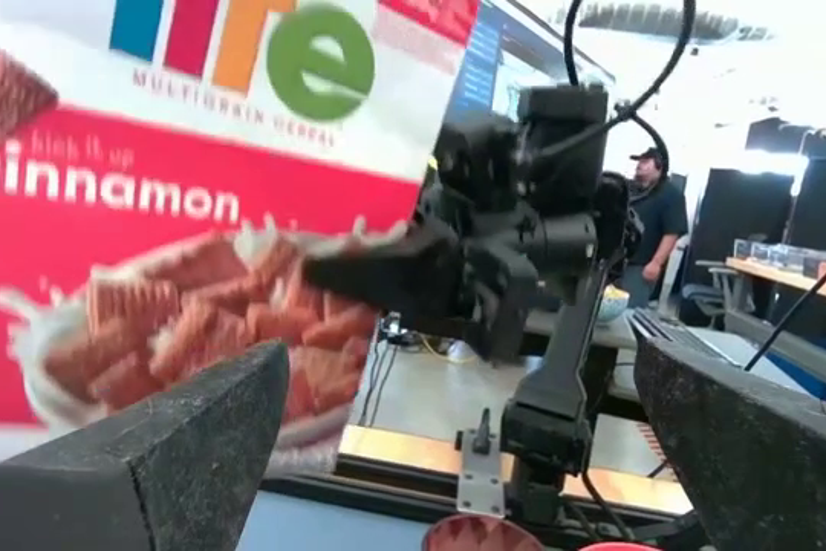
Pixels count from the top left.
### How far does the hand have to reach forward to get level with the box at (176, 150) (centimeters)?
11.6 centimeters

### Which way and how far, horizontally and vertically, to line the fingers up with the box at (176, 150) (centimeters)?
left 11.3 centimeters, up 3.6 centimeters

